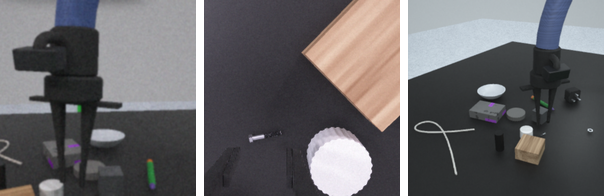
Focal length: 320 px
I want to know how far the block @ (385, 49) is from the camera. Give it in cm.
16.3
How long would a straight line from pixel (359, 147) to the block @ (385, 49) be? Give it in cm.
5.5
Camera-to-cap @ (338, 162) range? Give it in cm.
17.9
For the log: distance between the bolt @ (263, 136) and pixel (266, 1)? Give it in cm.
8.0
